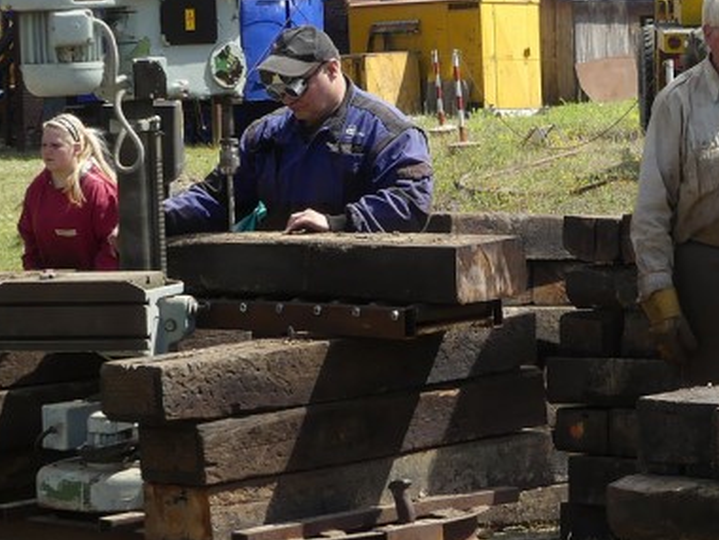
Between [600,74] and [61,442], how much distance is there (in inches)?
1181

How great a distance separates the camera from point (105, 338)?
22.1 feet

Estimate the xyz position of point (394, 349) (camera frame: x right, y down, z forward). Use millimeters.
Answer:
(106, 241, 6663)

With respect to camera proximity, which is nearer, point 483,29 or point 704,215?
point 704,215

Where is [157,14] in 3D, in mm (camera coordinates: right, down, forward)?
(-682, -865, 7415)

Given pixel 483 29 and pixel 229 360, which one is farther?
pixel 483 29

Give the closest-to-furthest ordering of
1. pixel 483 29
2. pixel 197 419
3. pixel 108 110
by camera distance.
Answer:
1. pixel 197 419
2. pixel 108 110
3. pixel 483 29

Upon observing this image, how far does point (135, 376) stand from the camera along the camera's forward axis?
6.16 metres

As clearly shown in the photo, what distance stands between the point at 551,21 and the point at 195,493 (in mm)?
30472

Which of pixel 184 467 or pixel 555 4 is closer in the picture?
pixel 184 467

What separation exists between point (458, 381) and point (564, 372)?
1124mm

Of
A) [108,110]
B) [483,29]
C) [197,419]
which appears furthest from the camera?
[483,29]

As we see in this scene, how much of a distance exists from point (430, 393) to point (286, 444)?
0.63m

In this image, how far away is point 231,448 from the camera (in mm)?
6211

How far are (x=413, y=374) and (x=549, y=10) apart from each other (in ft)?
97.5

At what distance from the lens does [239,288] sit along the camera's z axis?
6871 mm

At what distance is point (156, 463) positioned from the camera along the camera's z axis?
6.30 meters

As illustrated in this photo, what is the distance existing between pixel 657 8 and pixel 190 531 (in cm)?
1801

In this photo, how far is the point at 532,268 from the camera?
28.6 feet

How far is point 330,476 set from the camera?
21.4 ft

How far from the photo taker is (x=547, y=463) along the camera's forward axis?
7.18m

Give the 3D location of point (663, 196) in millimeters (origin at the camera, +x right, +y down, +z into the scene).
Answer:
(917, -222, 6586)

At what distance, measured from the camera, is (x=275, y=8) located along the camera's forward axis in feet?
95.3
